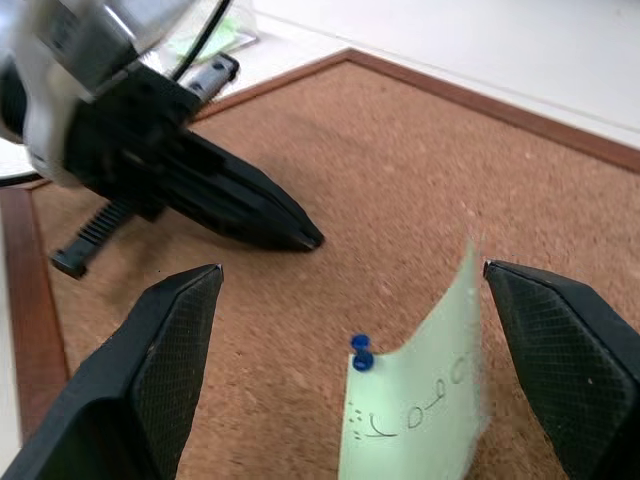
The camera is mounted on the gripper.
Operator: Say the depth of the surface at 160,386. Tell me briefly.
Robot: Roughly 6.5 centimeters.
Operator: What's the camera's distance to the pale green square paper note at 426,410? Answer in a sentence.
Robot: The camera is 12.0 centimeters from the pale green square paper note at 426,410.
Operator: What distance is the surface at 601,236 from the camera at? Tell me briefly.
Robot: Somewhere near 16.6 centimeters.
